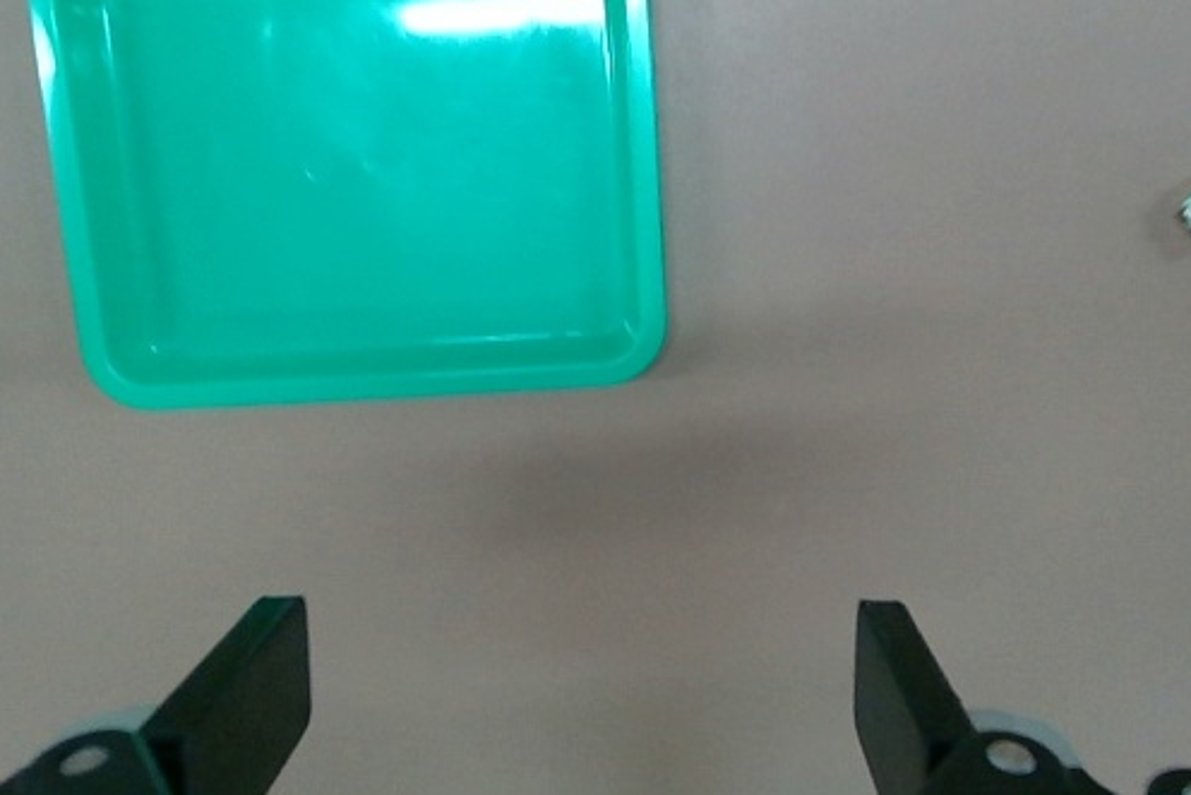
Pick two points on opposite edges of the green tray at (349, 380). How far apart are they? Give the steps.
Actual span ≈ 33.6 cm
Edge pixels: (53, 175), (660, 140)
Apparent span = √((660 − 53)² + (175 − 140)²) = 608 px
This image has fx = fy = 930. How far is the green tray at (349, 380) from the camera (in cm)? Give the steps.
Depth = focal length × actual span / apparent span = 930 × 33.6 / 608 = 51.4 cm
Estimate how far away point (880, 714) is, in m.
0.134
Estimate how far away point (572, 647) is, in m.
0.584
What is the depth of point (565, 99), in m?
0.531
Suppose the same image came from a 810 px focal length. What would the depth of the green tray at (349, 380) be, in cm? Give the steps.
Depth = focal length × actual span / apparent span = 810 × 33.6 / 608 = 44.8 cm
